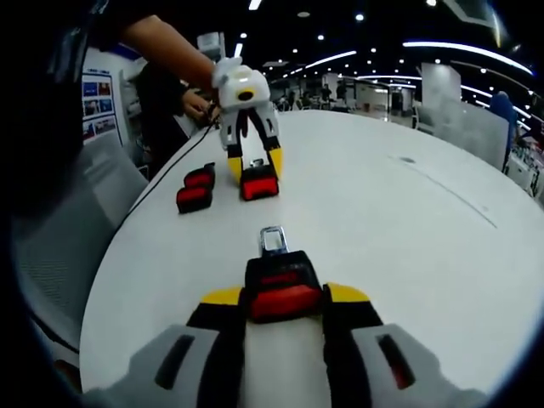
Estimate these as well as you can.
[INFO] range point (170, 179) to point (209, 252) (m): 0.30
[INFO] depth to point (422, 126) (m): 1.79
[INFO] dist point (366, 270) to point (422, 126) (m): 2.92
[INFO] point (327, 267) depth estimate (m): 0.14
[INFO] farther from lens, point (235, 151) or point (390, 224): point (235, 151)
[INFO] sensor-to-point (209, 252) distance (m): 0.17
[INFO] farther item, point (366, 270) vs point (170, 179): point (170, 179)
